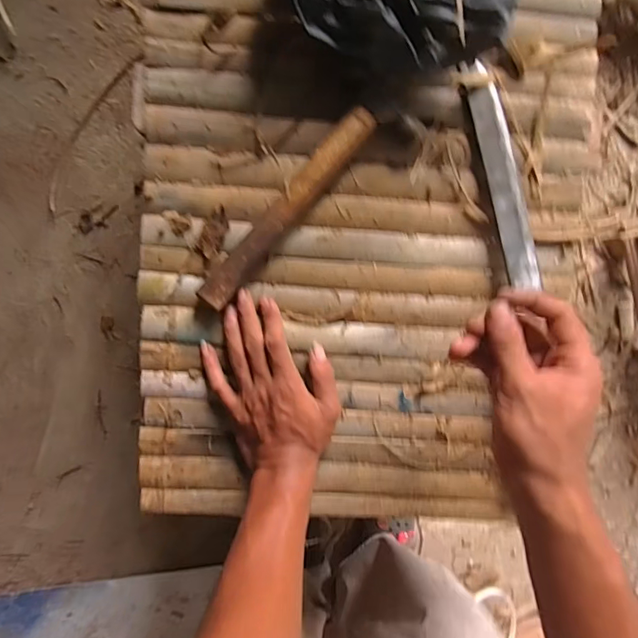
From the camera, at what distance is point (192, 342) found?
0.439 metres

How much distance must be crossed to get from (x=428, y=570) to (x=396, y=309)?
46.0 cm

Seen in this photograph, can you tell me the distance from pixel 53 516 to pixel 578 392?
998 mm

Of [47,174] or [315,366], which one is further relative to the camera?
[47,174]

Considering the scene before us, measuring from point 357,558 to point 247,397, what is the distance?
1.902ft

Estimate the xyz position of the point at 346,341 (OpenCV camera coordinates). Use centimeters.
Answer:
(2.7, 1.9, 43.9)

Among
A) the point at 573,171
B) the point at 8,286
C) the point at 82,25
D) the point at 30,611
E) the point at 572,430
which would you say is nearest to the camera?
the point at 572,430

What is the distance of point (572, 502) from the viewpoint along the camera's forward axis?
0.282 metres

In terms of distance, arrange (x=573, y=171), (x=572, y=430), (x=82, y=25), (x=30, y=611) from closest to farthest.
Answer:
(x=572, y=430) → (x=573, y=171) → (x=82, y=25) → (x=30, y=611)

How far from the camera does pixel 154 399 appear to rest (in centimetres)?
44.7

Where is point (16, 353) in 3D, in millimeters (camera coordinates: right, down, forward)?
(-572, 62, 903)

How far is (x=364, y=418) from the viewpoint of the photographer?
1.490 ft

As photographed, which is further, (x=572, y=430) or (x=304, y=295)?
(x=304, y=295)

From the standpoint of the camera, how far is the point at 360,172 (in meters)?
0.412

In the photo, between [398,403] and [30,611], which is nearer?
[398,403]

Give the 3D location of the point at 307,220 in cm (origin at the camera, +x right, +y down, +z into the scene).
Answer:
(-0.9, -9.1, 41.8)

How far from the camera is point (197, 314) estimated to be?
43.4cm

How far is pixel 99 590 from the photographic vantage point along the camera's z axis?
982mm

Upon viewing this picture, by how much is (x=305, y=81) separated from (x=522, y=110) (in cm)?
19.9

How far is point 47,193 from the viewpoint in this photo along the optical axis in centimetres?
83.5

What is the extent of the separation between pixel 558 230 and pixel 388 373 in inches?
8.27

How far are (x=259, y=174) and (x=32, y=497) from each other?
86.2 centimetres

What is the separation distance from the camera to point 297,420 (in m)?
0.413
